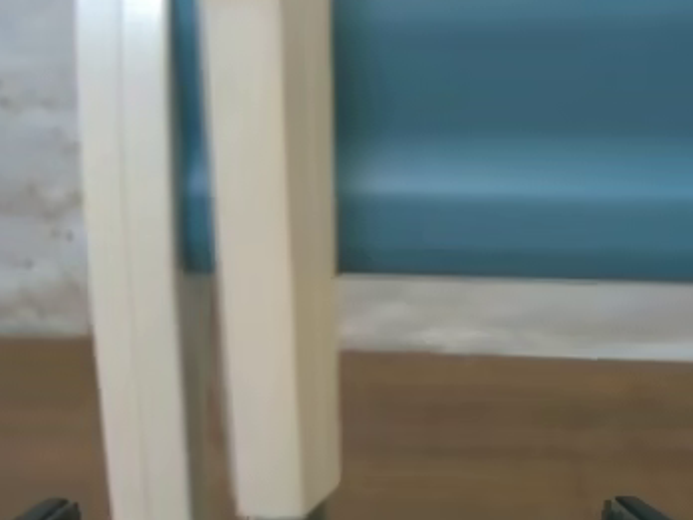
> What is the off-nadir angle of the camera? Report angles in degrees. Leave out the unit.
64
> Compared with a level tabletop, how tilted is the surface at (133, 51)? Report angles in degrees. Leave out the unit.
77
